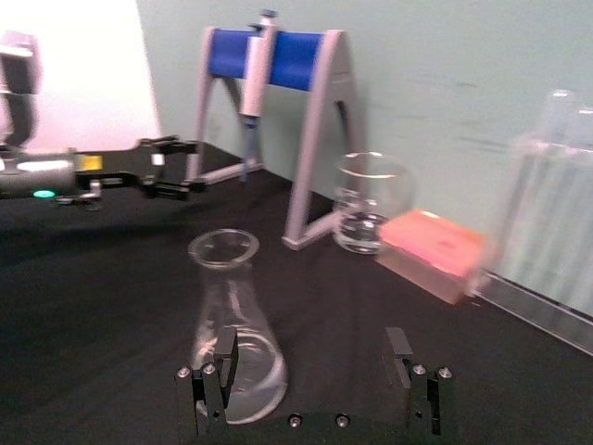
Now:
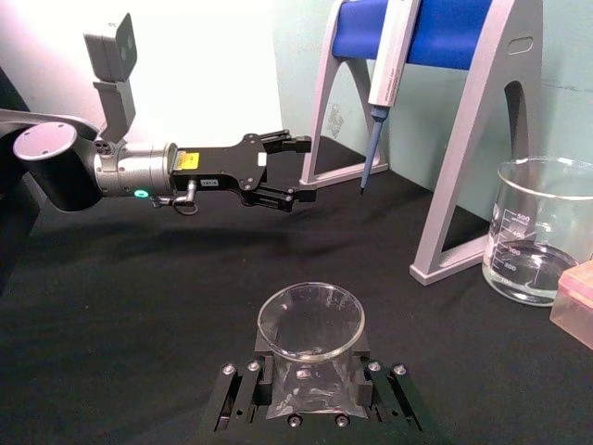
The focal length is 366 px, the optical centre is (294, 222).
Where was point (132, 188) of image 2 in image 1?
[37, 189]
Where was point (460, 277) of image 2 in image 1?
[320, 242]
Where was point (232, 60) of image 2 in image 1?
[103, 68]
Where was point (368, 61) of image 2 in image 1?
[236, 79]
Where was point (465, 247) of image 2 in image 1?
[322, 221]
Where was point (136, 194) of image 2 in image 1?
[37, 194]
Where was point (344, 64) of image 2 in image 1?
[217, 81]
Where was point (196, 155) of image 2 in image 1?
[99, 157]
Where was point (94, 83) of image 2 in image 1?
[5, 94]
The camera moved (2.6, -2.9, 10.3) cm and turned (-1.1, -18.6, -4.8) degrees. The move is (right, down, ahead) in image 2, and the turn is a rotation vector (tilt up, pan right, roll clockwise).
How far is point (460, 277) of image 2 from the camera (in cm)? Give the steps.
Same point in image 1: (320, 242)
Lens distortion: small
With the camera's turn undone = (320, 242) rotated by (1.1, 18.6, 4.8) degrees = (445, 244)
Shift in y = 244 - 277 = -33 px
Pixels from centre = 244 - 222 = 22 px
Depth = (focal length * move down - pixels from centre * move ahead) / shift = (366 * (-2.9) - 22 * 10.3) / (-33) = (-1061.4 - 226.6) / (-33) = -1288 / (-33) = 39.0 cm
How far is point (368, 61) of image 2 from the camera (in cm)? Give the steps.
Same point in image 1: (236, 79)
Lens distortion: small
With the camera's turn undone = (236, 79) rotated by (1.1, 18.6, 4.8) degrees = (369, 70)
Shift in y = 70 - 61 = 9 px, too small to triangulate
Estimated depth ≈ 56.7 cm
